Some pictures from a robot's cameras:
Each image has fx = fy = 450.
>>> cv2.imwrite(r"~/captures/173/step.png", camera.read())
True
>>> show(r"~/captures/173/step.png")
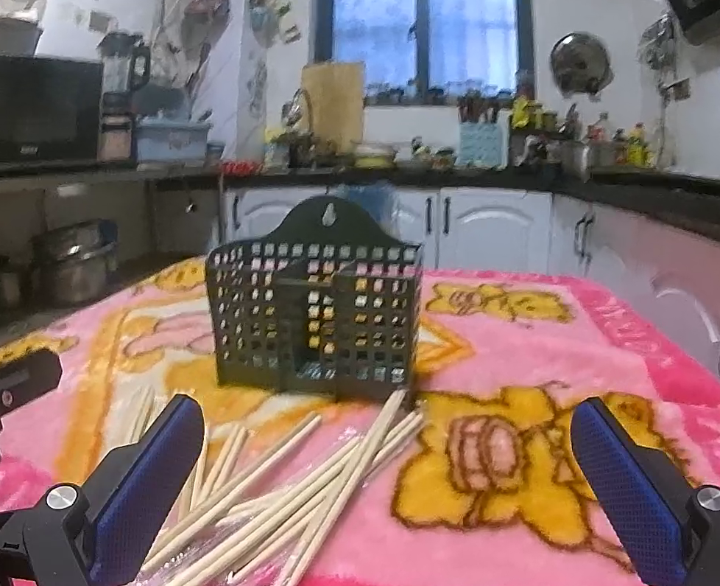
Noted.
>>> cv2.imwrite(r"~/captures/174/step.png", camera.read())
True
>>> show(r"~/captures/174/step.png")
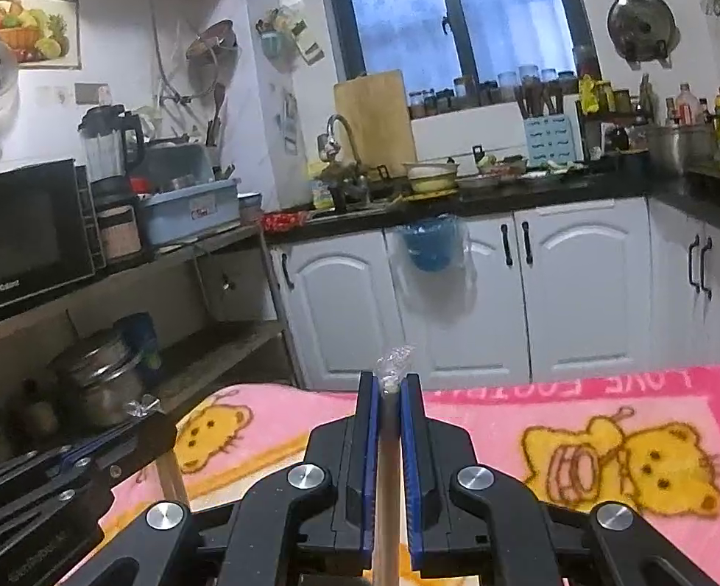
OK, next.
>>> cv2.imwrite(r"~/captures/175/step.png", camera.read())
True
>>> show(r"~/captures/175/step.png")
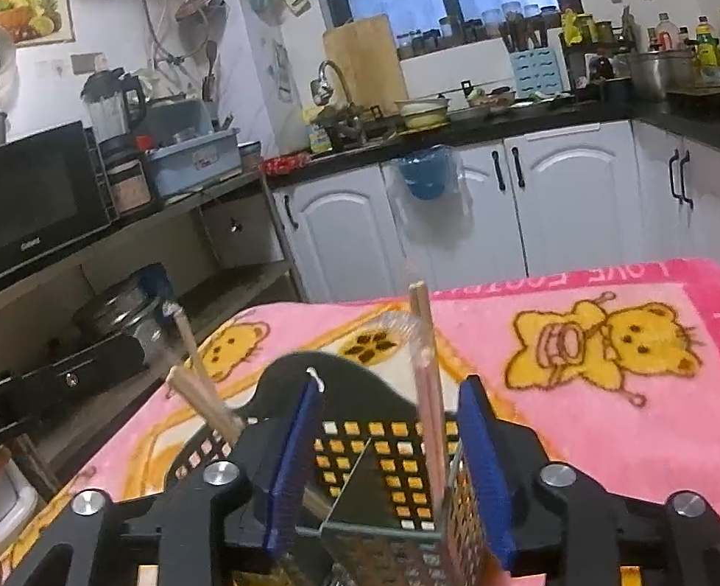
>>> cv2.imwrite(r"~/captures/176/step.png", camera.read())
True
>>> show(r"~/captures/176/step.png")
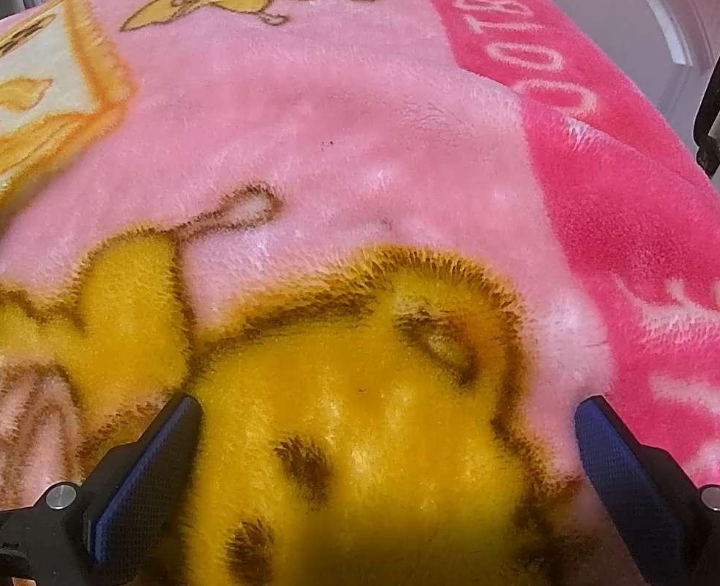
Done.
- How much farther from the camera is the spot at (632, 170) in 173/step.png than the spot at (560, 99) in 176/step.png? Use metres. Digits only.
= 0.81
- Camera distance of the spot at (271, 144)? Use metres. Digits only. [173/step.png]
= 2.09
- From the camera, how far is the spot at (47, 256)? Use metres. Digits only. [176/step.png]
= 0.12
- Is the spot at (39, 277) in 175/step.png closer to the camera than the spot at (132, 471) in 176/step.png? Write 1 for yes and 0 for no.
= 0
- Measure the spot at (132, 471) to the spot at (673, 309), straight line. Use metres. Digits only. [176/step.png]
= 0.13
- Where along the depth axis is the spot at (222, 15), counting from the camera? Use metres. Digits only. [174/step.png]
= 1.63
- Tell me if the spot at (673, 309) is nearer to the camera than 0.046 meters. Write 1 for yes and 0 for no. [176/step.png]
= 0
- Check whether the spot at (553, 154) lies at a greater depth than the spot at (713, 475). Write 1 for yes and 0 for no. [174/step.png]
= 1
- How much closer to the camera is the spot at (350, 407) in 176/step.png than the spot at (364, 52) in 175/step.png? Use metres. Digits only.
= 1.68
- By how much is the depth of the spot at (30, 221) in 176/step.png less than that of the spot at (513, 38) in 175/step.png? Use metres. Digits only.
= 1.43
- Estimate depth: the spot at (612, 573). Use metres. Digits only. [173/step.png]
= 0.17
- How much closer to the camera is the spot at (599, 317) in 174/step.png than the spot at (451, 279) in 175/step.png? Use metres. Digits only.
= 0.30
